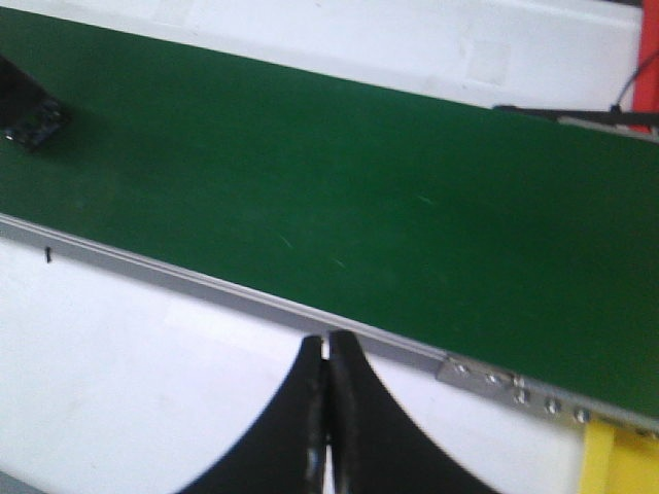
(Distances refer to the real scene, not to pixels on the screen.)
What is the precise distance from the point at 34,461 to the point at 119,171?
191 millimetres

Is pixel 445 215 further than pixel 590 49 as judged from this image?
No

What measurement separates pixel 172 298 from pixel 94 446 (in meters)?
0.102

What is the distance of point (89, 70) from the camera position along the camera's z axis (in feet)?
1.150

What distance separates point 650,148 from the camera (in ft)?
0.960

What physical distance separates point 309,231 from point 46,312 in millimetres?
208

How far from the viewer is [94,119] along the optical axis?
1.096 feet

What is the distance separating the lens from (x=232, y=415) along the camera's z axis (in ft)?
1.057

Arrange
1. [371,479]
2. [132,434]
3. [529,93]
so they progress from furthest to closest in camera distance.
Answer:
[529,93], [132,434], [371,479]

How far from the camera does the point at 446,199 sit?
0.955 feet

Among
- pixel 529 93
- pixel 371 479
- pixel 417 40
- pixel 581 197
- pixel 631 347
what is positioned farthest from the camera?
pixel 417 40

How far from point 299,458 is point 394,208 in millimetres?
232

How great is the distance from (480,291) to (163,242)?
180mm

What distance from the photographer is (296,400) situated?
0.084 meters

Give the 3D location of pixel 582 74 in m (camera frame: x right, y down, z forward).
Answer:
(0.200, -0.125, 0.400)

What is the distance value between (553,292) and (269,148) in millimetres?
181

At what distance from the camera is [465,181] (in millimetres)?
294

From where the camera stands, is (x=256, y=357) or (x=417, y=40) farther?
(x=417, y=40)

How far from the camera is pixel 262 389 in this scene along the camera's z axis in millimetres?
327

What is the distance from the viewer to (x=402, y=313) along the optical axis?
0.881 ft

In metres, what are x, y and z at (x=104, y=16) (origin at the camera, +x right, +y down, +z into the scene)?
(-0.202, -0.199, 0.467)

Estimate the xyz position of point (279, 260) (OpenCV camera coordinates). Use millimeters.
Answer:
(-26, 15, 285)

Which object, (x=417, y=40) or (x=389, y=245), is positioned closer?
(x=389, y=245)
